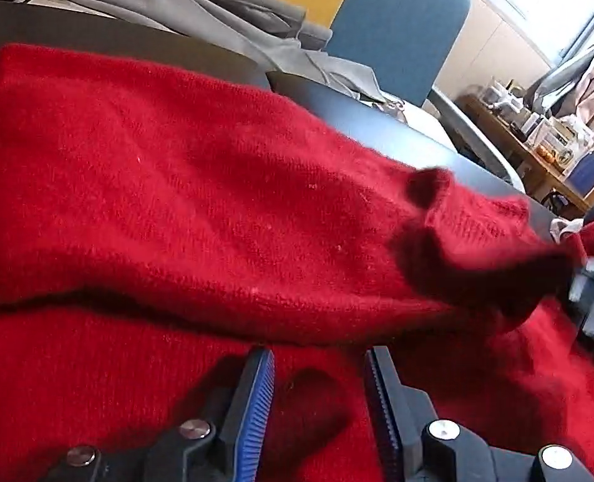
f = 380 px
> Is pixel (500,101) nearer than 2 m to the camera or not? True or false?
true
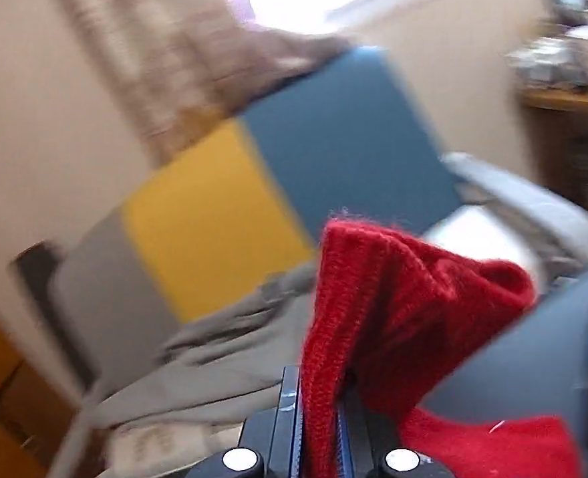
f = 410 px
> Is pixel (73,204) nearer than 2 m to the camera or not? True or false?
true
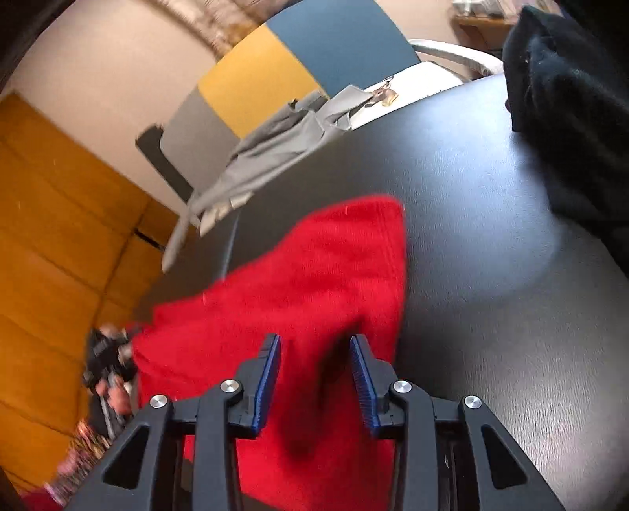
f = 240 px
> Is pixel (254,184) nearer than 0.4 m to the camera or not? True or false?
false
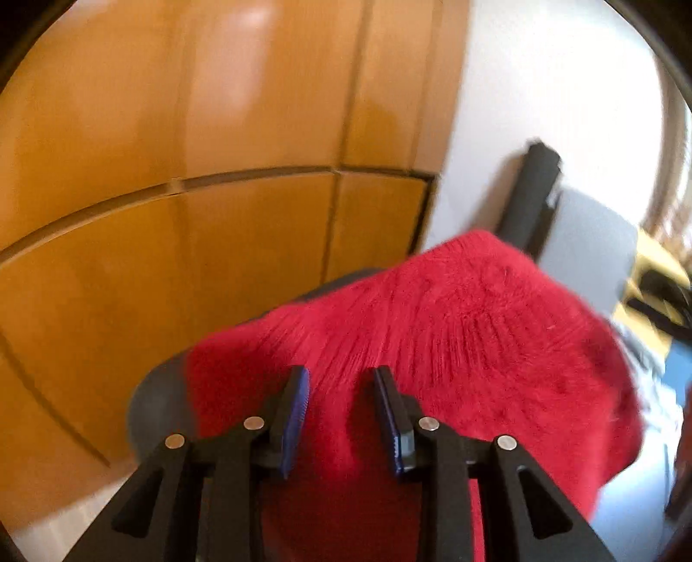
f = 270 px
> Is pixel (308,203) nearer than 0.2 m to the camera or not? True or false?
false
